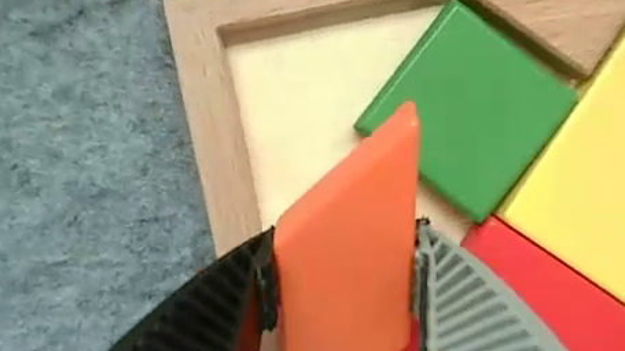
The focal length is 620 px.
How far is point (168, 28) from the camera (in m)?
0.135
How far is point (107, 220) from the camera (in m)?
0.144
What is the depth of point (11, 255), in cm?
14.4
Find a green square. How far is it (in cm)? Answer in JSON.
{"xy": [491, 107], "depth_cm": 13.4}
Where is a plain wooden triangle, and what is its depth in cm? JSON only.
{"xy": [573, 7], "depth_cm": 13.5}
